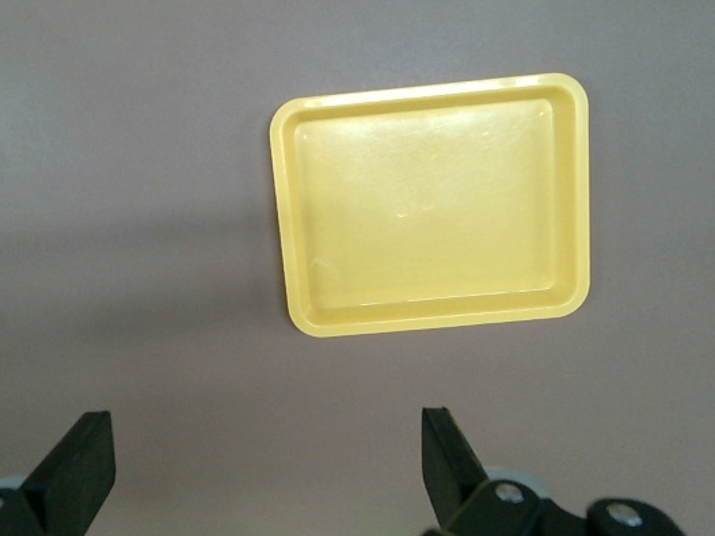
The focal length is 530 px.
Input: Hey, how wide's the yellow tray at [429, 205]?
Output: 33.6 cm
